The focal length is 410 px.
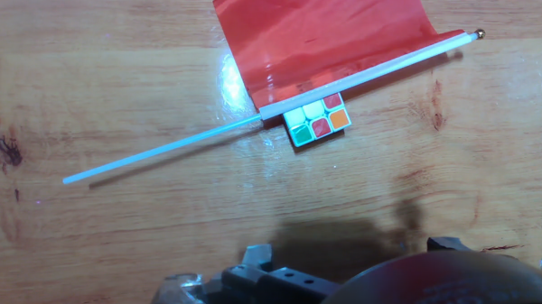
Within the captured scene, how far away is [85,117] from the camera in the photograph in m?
0.427

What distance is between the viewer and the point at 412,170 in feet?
1.389

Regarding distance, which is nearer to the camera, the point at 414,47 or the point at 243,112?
the point at 414,47

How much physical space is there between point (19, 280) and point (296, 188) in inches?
12.02

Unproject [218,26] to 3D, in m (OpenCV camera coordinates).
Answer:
(-0.054, -0.129, 0.423)

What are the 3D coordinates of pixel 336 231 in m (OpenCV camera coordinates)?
(0.069, 0.083, 0.427)

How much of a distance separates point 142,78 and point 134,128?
0.174 ft

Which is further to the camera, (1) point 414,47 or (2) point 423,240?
(2) point 423,240

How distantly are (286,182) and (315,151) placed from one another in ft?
0.147

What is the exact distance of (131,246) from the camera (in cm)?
43.0

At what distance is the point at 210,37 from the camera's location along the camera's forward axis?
0.424 metres

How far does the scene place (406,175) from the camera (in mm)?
424

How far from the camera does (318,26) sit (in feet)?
1.363

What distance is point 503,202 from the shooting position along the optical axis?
423 mm

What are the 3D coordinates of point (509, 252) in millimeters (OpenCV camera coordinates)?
(248, 105, 424)

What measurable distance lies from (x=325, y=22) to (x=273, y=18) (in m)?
0.053

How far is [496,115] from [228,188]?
0.287 m

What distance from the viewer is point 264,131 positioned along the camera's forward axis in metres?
0.425

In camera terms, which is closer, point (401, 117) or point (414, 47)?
point (414, 47)

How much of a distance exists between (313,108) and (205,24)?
0.495 ft

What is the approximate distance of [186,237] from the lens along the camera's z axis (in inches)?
16.90
